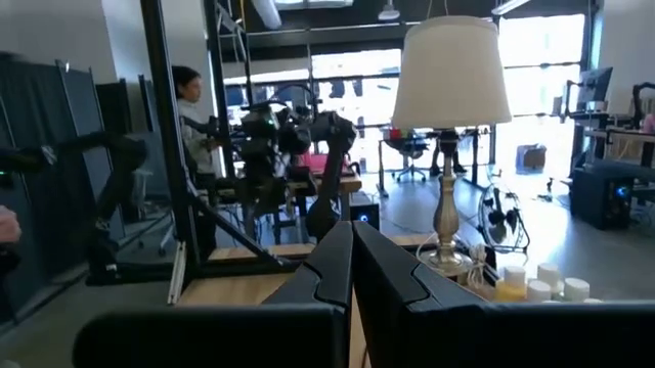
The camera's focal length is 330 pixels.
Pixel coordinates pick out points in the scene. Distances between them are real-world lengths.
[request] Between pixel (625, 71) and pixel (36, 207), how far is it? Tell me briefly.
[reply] Looks like 5.71 m.
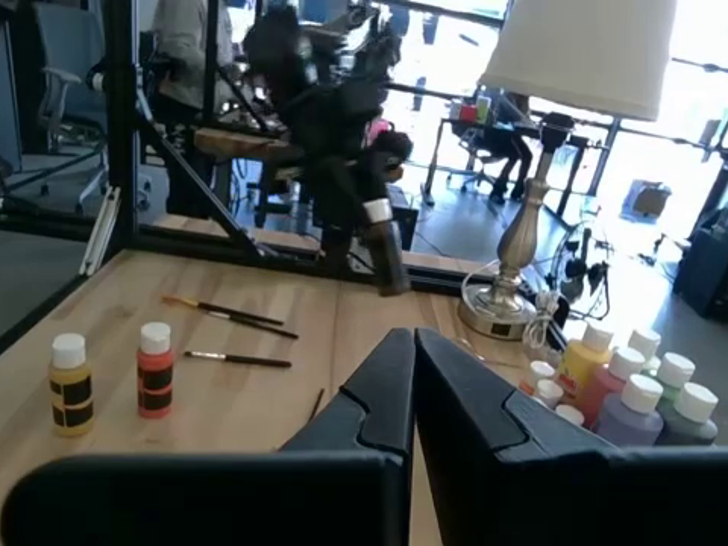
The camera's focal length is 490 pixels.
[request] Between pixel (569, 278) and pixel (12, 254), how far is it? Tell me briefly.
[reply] Looks like 2.89 m.
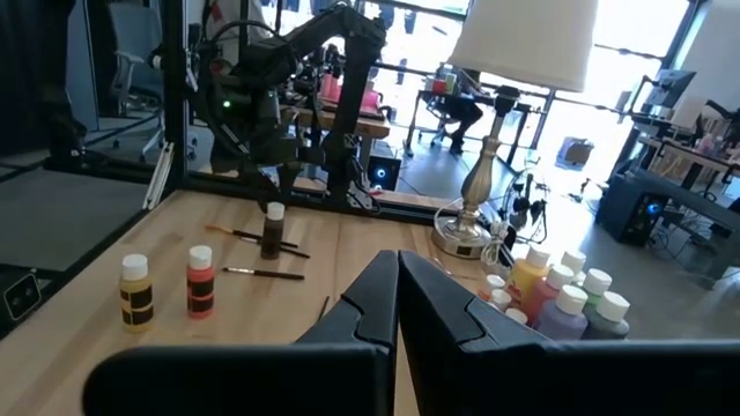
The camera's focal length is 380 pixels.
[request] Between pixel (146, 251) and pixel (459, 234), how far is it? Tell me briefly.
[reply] Looks like 0.59 m.
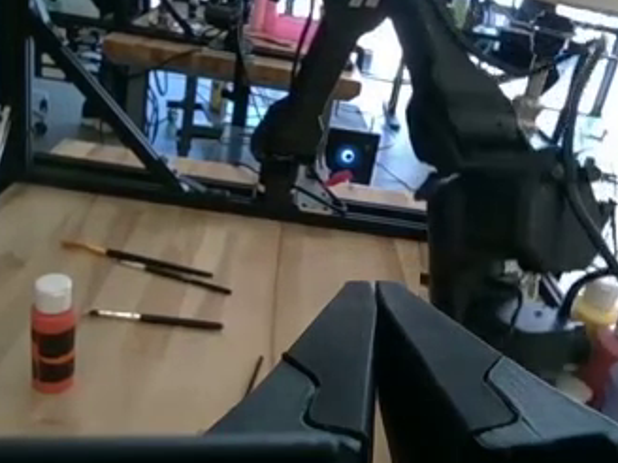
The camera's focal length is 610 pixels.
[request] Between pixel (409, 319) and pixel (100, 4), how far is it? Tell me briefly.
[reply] Looks like 1.95 m.
